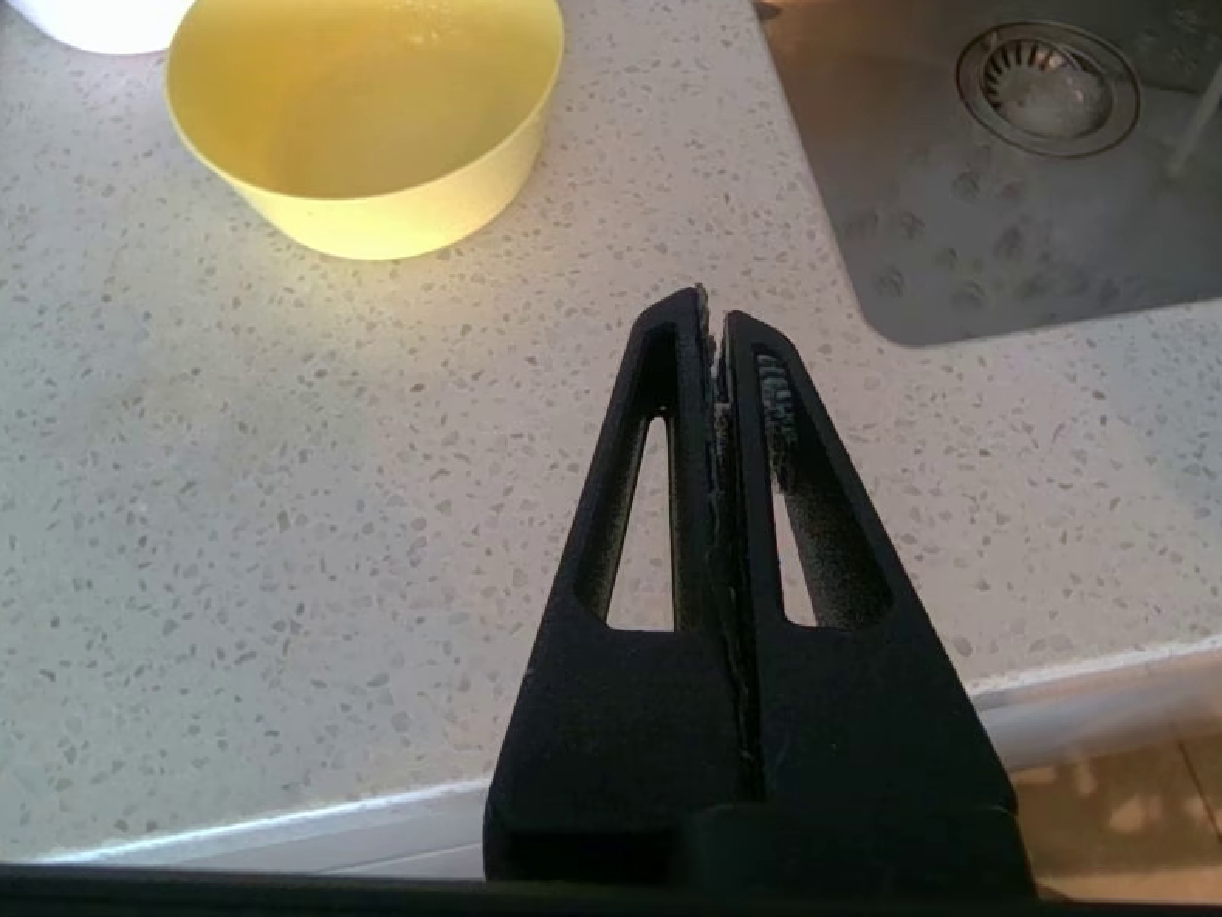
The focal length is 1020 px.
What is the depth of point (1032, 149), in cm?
63.6
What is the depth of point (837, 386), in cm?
29.9
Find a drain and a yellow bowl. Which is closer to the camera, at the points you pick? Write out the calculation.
Drain: pixel (1046, 78), depth ~ 66.6 cm
Yellow bowl: pixel (364, 54), depth ~ 35.4 cm
Depths: 35.4 < 66.6
Closer: yellow bowl
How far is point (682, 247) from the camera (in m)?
0.325
